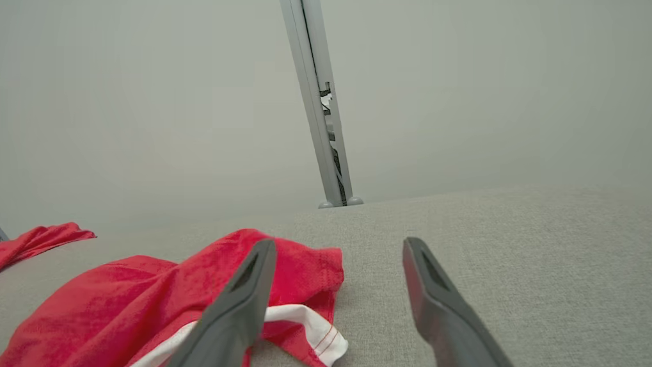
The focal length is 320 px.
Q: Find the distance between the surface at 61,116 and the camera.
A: Around 69.7 cm.
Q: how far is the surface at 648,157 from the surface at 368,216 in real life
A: Around 62.3 cm.
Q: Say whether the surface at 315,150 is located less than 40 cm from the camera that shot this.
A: No.
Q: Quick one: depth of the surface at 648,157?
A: Around 59.4 cm.
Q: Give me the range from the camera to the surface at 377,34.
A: Around 58.0 cm.
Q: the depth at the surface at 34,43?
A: Around 63.1 cm.
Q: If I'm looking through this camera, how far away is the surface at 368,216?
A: Around 40.0 cm.
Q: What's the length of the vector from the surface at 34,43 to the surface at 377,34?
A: Around 67.9 cm.
